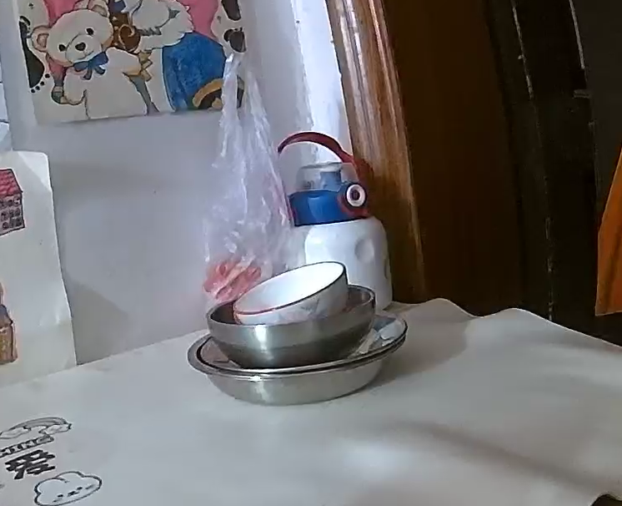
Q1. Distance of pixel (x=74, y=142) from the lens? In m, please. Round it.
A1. about 0.58 metres

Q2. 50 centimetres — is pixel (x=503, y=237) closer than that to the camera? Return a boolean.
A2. false

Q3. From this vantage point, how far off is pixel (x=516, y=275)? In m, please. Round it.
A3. about 0.81 metres

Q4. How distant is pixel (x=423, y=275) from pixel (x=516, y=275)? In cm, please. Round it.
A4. about 20 centimetres

